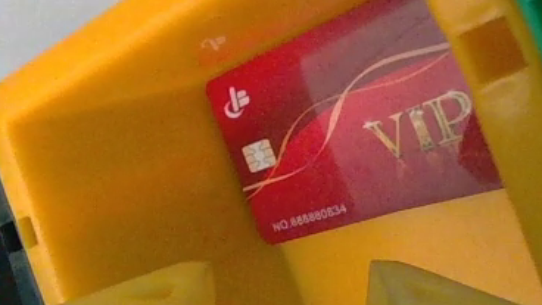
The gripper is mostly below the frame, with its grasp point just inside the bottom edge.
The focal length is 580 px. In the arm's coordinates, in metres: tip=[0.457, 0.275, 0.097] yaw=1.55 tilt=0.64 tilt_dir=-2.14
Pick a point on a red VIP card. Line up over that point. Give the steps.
Red VIP card: pixel (361, 137)
Spot straight below the gripper: (432, 183)
Error right in the picture ≈ -0.019 m
Error up in the picture ≈ 0.010 m
Picture right, in the arm's axes = (cos(yaw), sin(yaw)) = (cos(1.55), sin(1.55)) = (0.021, 1.000)
Picture up, in the arm's axes = (-sin(yaw), cos(yaw)) = (-1.000, 0.021)
Move = error right · picture right + error up · picture up = -0.019 · (0.021, 1.000) + 0.010 · (-1.000, 0.021) = (-0.010, -0.019) m
Target = tip + move = (0.457, 0.275) + (-0.010, -0.019) = (0.447, 0.256) m
Length of the move = √((-0.010)² + (-0.019)²) = 0.021 m
Already lined up (within 0.02 m)? 0.021 ≥ 0.02, so no
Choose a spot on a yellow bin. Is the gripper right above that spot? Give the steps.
Yellow bin: pixel (111, 174)
Spot straight below the gripper: (432, 183)
Error right in the picture ≈ -0.069 m
Error up in the picture ≈ 0.002 m
Picture right, in the arm's axes = (cos(yaw), sin(yaw)) = (cos(1.55), sin(1.55)) = (0.021, 1.000)
Picture up, in the arm's axes = (-sin(yaw), cos(yaw)) = (-1.000, 0.021)
Move = error right · picture right + error up · picture up = -0.069 · (0.021, 1.000) + 0.002 · (-1.000, 0.021) = (-0.003, -0.069) m
Target = tip + move = (0.457, 0.275) + (-0.003, -0.069) = (0.454, 0.206) m
Length of the move = √((-0.003)² + (-0.069)²) = 0.069 m
Lined up (within 0.02 m)? 0.069 ≥ 0.02, so no
